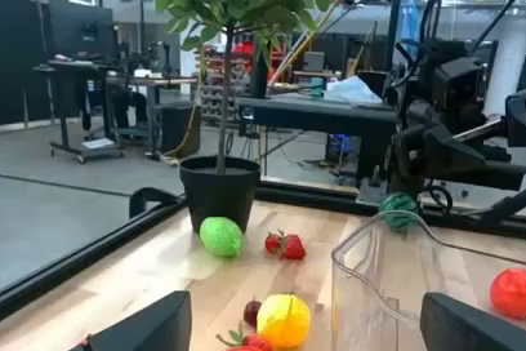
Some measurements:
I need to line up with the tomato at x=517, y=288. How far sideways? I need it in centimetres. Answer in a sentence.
Measured left/right from the fingertips, the tomato at x=517, y=288 sits 26.2 centimetres to the right.

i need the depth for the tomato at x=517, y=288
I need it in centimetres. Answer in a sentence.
The z-distance from the camera to the tomato at x=517, y=288 is 45.9 centimetres.

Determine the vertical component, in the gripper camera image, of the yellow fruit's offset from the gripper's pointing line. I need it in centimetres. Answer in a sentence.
Viewed through the wrist-mounted camera, the yellow fruit is displaced vertically from the gripper's boresight by 13.7 centimetres down.

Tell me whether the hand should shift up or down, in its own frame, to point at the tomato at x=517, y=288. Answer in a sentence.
To aim directly at the tomato at x=517, y=288, the end effector must shift, in its own frame, down.

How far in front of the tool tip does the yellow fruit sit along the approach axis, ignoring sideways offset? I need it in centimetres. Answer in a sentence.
Only counting the approach direction, the yellow fruit is forward of the fingertip plane by 23.4 centimetres.

